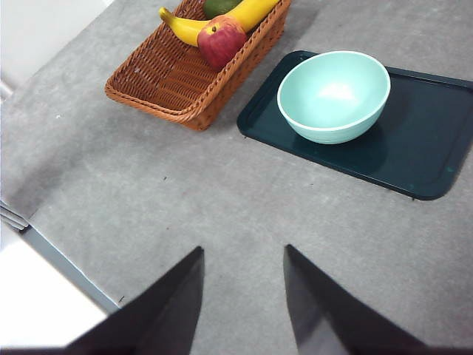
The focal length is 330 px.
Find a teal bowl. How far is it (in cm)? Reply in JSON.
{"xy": [332, 96], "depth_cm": 42.1}
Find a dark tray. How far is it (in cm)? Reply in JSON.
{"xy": [411, 154], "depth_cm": 36.0}
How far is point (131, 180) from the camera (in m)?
0.468
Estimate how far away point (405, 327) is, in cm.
28.1
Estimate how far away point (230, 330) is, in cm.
32.1
